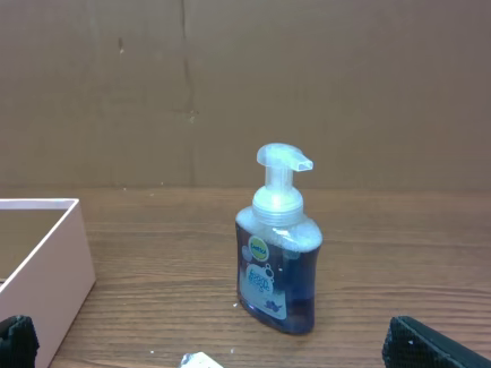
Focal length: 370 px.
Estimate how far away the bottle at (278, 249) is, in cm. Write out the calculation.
True size ≈ 16.8 cm
Edges: (278, 144), (278, 330)
Size in pixels = 330 - 144 = 186 px
Distance = focal length * true size / size in pixels = 370 * 16.8 / 186 = 33.4 cm
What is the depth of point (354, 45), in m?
0.51
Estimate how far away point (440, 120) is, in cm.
54.1
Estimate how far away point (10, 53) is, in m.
0.57
